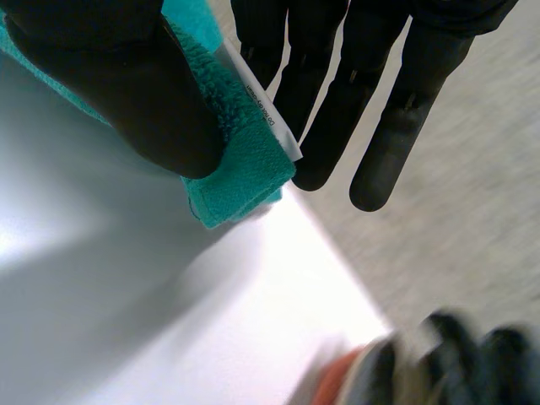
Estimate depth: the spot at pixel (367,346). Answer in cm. Roughly 25.7 cm from the viewpoint.
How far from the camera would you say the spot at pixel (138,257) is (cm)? Roughly 23.3 cm.
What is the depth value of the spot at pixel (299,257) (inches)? The camera is 17.0 in from the spot at pixel (299,257).
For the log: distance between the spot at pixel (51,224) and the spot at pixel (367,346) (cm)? 23.8 cm
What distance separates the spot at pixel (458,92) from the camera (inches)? I'd say 17.0 in.
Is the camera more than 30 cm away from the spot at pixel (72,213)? no
